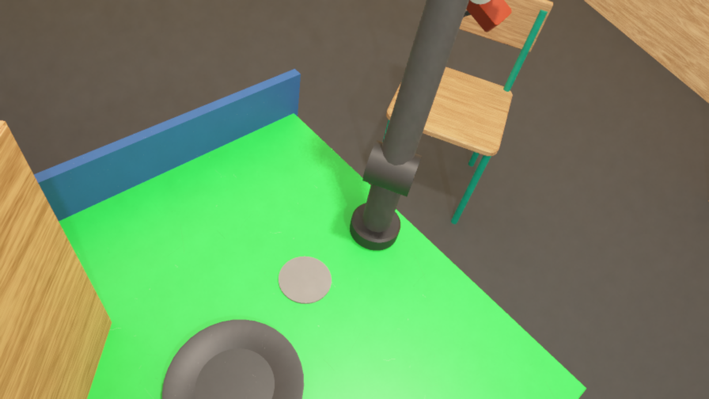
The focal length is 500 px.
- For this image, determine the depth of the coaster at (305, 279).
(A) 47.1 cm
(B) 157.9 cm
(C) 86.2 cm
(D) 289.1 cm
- (C) 86.2 cm
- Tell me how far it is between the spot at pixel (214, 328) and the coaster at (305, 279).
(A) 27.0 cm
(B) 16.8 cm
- (B) 16.8 cm
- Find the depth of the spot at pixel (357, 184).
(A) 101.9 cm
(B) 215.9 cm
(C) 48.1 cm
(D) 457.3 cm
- (A) 101.9 cm
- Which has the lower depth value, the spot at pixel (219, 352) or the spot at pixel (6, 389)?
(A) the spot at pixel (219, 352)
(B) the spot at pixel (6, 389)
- (B) the spot at pixel (6, 389)
